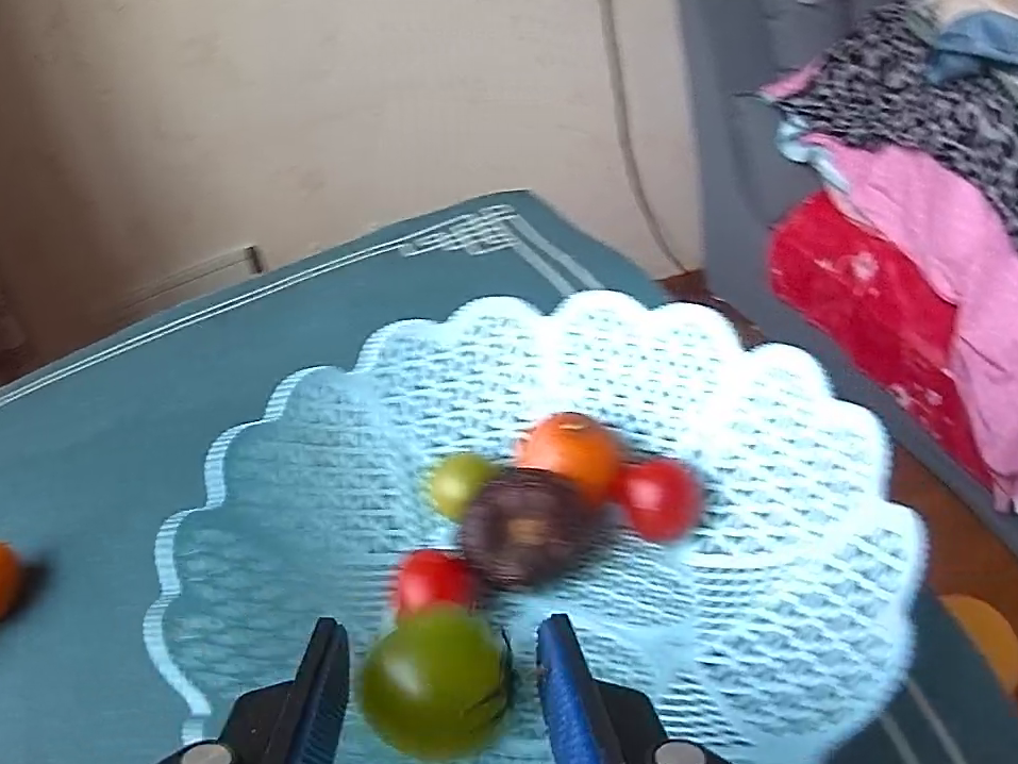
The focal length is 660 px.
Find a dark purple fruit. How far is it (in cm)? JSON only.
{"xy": [529, 521], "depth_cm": 20.1}
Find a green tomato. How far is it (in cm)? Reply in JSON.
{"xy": [434, 685], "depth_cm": 10.9}
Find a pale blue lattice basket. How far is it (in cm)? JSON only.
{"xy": [765, 632], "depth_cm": 17.1}
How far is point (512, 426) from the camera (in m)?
0.260
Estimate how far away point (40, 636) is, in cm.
25.3
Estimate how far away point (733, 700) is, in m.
0.159
